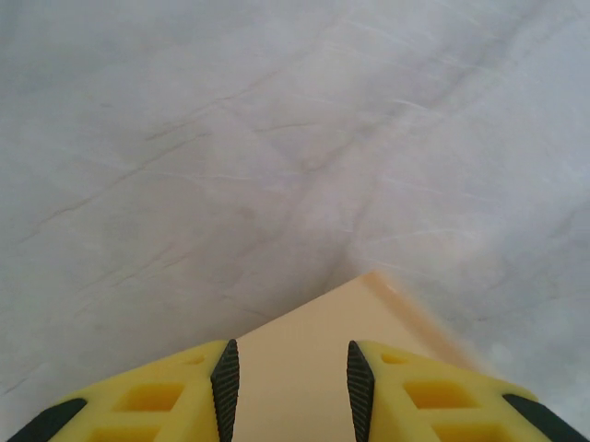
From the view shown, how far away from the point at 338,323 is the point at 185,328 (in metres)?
0.07

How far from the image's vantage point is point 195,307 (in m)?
0.15

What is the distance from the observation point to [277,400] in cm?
15.7

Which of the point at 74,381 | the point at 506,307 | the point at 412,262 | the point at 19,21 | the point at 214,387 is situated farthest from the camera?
the point at 506,307

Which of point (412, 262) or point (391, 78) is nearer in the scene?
point (391, 78)

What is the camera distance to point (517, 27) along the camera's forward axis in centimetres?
16.8

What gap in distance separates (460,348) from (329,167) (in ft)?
0.42

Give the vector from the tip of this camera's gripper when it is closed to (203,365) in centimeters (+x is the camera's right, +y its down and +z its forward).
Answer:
(-1.9, -0.6, -1.8)

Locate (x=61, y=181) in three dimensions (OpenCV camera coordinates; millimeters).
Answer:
(-79, -14, 123)

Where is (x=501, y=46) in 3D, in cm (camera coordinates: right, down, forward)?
(9.9, -8.2, 16.8)

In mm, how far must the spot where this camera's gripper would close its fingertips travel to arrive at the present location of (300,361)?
73

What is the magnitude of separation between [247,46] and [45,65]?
0.07 m

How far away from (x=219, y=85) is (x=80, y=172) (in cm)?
5.8

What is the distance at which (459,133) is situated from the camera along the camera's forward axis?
169 mm

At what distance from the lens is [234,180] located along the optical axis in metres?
0.14

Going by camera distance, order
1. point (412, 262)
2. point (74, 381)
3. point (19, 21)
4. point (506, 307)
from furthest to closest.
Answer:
1. point (506, 307)
2. point (412, 262)
3. point (74, 381)
4. point (19, 21)

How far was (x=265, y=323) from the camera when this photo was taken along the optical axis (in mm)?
157

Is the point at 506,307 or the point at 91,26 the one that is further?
the point at 506,307

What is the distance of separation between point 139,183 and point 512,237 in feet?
0.61

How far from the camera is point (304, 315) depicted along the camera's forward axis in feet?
0.53

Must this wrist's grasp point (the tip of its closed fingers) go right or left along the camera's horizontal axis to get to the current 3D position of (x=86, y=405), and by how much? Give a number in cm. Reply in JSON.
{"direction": "left", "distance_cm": 3.5}

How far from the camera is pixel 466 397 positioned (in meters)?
0.06

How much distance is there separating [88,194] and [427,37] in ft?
0.49

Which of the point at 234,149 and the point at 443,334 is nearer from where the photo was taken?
the point at 234,149

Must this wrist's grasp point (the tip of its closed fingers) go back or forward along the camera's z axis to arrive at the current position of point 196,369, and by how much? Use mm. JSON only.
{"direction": "back", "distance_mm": 21}

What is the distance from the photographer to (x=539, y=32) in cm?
17.3

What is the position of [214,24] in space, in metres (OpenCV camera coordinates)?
(-0.027, -0.071, 0.129)
